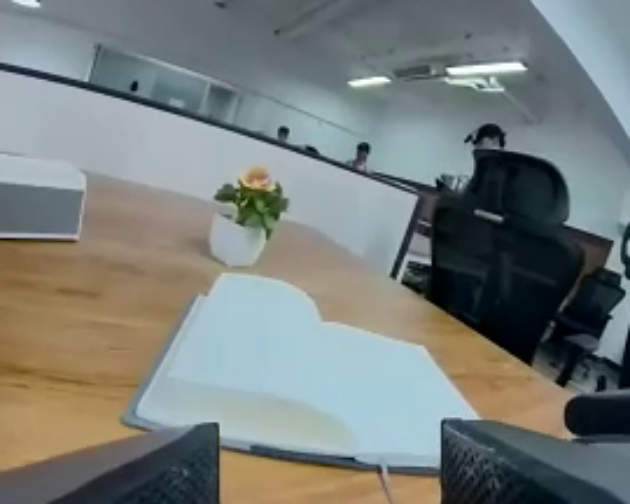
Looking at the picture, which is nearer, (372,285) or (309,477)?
(309,477)

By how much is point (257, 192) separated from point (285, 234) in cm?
42.9

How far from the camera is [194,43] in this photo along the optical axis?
4.824 m

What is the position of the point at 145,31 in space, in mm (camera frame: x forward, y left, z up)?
(4467, 2514, 3244)

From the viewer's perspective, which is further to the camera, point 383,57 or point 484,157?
point 383,57

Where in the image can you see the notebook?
[299, 374]

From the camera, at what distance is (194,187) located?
3.379 feet

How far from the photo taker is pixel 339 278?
672mm

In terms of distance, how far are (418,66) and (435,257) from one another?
4.706 metres

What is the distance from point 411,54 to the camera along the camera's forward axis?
187.69 inches

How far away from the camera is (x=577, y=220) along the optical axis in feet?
12.191

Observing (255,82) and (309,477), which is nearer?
(309,477)

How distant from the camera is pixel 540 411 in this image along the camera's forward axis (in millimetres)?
363

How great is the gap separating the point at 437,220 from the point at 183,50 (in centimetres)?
528.1

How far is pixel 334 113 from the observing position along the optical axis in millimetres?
5923

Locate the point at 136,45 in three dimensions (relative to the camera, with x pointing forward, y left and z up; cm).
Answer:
(447.0, 263.2, 301.9)

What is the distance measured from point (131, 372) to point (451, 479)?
230 millimetres

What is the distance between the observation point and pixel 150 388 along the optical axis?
0.724ft
